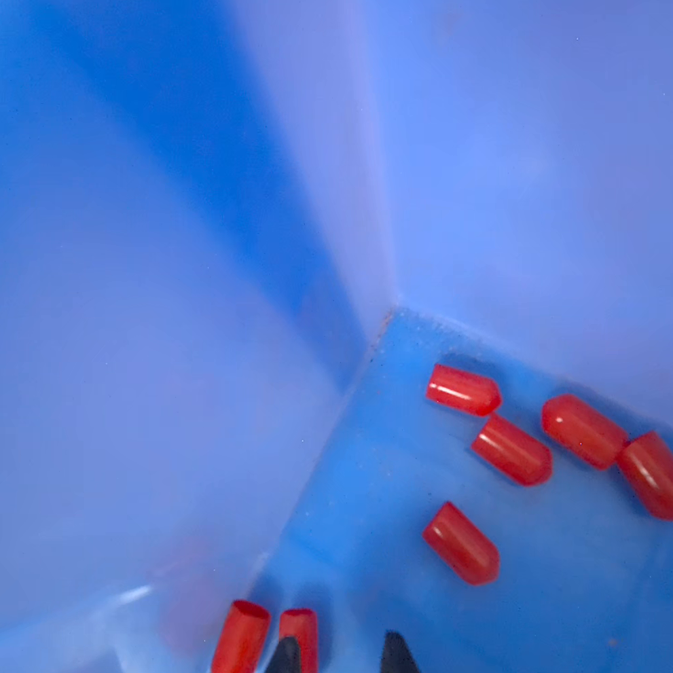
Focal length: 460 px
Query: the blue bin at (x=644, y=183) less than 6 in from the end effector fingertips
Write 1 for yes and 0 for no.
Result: 1
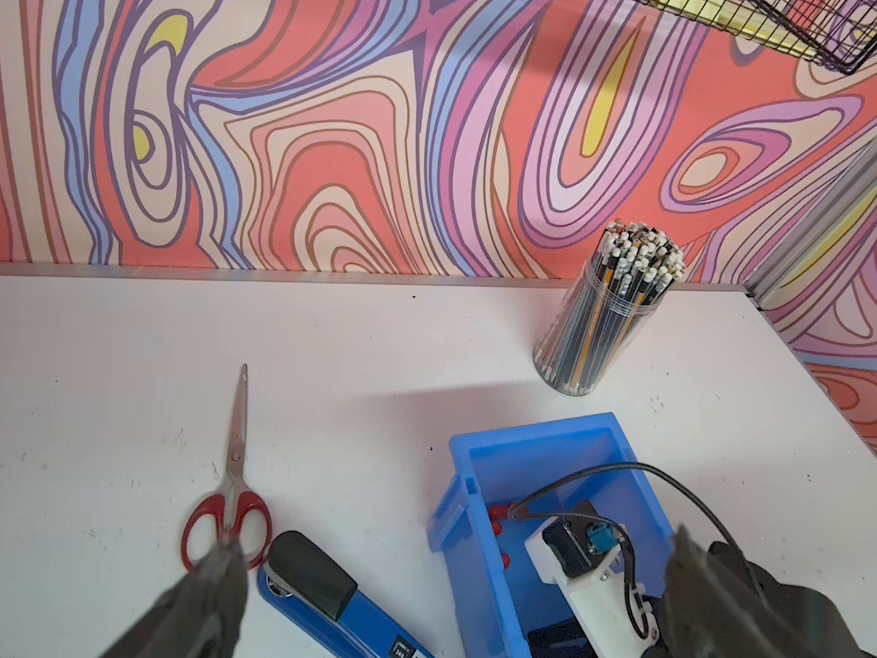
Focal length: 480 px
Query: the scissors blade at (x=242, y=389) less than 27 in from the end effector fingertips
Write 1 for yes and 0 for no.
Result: 1
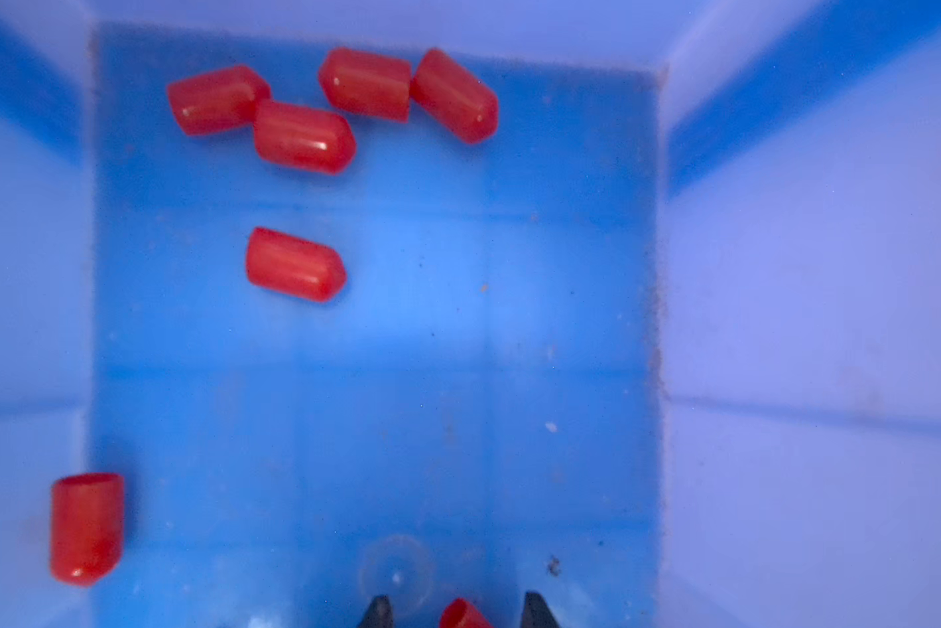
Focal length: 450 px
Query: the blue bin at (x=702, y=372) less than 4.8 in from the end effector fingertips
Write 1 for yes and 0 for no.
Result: 1
